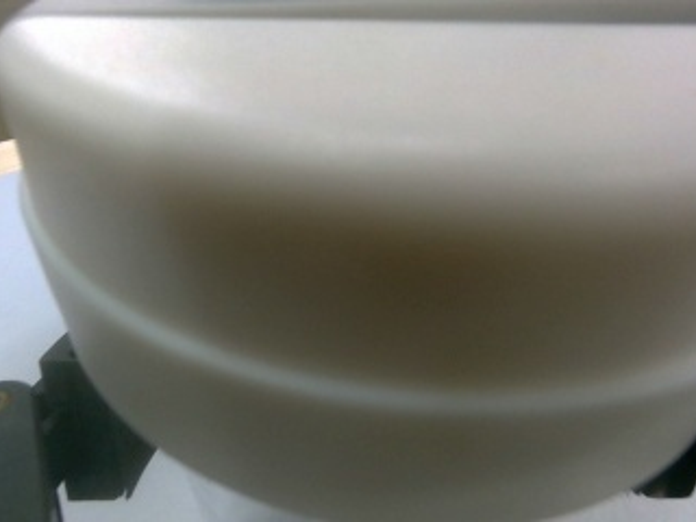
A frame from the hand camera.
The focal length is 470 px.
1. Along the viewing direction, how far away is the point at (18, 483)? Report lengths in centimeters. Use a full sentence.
The point at (18, 483) is at a depth of 4.7 centimeters.
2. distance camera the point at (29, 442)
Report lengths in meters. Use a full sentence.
Along the camera's viewing axis, the point at (29, 442) is 0.053 meters out.
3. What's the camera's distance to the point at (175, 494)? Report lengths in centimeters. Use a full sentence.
The point at (175, 494) appears at a camera distance of 13.4 centimeters.
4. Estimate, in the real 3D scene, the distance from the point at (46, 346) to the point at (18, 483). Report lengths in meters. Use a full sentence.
Taking depth into account, the point at (46, 346) and the point at (18, 483) are 0.155 meters apart.
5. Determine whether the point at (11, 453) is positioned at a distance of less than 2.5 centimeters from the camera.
no
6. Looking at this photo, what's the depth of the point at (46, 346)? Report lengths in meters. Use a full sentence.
The depth of the point at (46, 346) is 0.177 meters.
